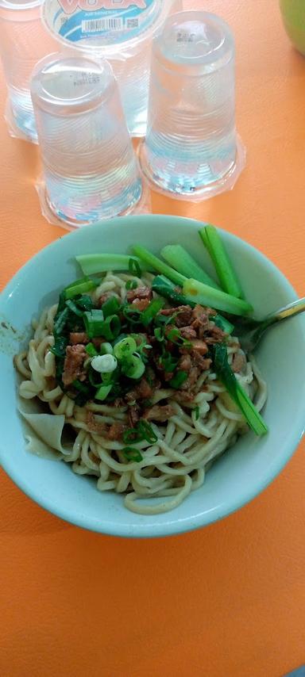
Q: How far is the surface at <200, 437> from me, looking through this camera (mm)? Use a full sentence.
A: From the viewpoint of this photo, the surface at <200, 437> is 381 mm away.
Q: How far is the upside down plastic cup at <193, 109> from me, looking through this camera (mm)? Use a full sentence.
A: From the viewpoint of this photo, the upside down plastic cup at <193, 109> is 442 mm away.
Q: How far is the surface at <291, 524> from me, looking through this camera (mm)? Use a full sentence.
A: From the viewpoint of this photo, the surface at <291, 524> is 386 mm away.
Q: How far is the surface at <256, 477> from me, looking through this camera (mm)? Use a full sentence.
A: From the viewpoint of this photo, the surface at <256, 477> is 341 mm away.
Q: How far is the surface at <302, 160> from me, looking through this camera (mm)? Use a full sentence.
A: From the viewpoint of this photo, the surface at <302, 160> is 481 mm away.
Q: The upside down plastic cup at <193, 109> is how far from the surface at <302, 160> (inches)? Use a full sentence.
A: The upside down plastic cup at <193, 109> lies at a distance from the surface at <302, 160> of about 2.9 in.
